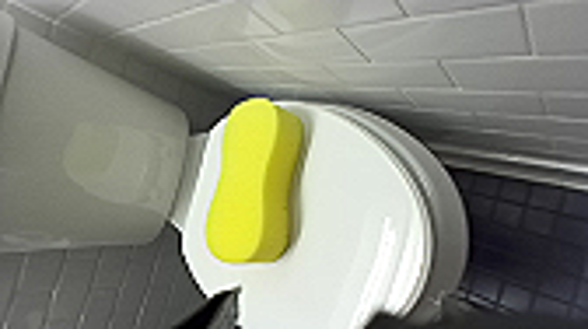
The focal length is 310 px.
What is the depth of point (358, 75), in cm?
43.1
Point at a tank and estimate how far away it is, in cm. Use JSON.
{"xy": [89, 159], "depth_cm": 56.9}
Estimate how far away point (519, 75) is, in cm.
31.0
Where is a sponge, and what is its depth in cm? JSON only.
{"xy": [253, 180], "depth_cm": 42.4}
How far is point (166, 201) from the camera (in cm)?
70.0
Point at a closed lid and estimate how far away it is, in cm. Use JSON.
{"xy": [351, 236], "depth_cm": 37.5}
